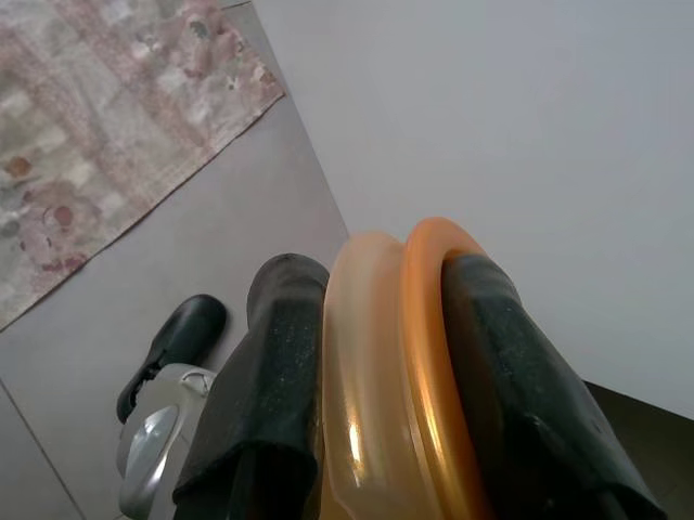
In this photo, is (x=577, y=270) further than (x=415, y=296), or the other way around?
(x=577, y=270)

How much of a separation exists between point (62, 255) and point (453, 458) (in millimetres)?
648

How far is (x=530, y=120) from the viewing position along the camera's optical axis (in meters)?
0.281

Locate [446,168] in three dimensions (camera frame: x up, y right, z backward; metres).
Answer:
(0.082, 0.082, -0.382)

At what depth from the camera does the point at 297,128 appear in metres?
0.662

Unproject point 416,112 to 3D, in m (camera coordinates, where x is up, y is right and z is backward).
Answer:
(0.131, 0.057, -0.382)

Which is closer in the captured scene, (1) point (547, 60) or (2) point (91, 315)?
(1) point (547, 60)

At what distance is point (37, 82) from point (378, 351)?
0.668 metres

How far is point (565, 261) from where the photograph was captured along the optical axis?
311 mm

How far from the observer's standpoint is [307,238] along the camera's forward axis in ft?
2.237

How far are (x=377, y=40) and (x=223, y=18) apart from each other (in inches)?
13.37

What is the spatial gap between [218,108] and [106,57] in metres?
0.150

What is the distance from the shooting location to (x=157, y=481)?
28.4 cm

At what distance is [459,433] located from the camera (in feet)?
0.206

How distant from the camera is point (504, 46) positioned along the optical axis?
27.2 cm

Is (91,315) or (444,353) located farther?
(91,315)

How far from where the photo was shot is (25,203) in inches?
21.87
